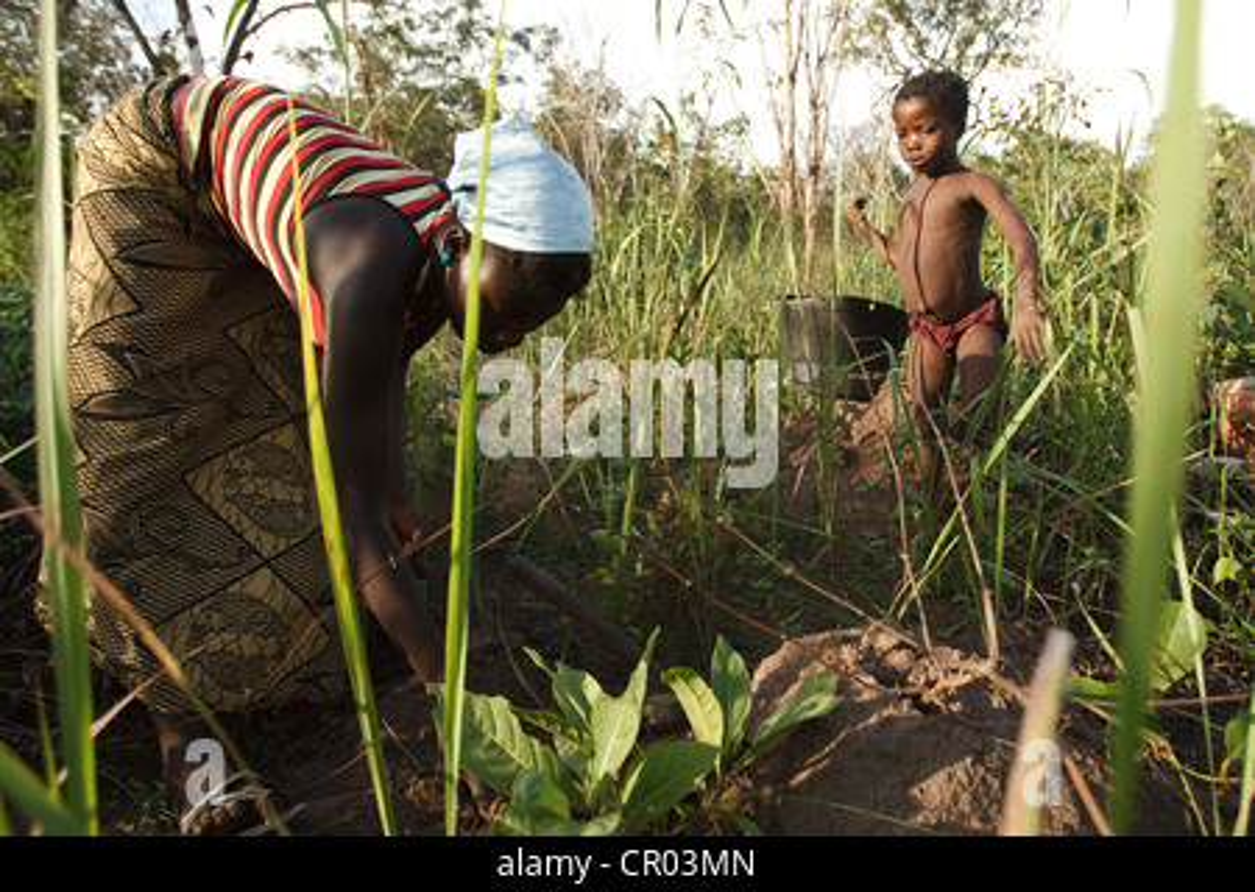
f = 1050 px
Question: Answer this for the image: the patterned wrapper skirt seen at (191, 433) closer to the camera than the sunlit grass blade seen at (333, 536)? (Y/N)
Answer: N.

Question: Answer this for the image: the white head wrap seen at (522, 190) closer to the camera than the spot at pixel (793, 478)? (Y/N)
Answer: Y.

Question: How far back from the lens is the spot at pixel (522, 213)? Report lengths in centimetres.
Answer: 137.9

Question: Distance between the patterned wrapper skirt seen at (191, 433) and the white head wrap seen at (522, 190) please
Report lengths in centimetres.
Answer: 66.7

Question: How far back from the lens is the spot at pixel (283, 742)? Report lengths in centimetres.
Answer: 166.0

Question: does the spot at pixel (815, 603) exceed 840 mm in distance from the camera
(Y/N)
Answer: Y.

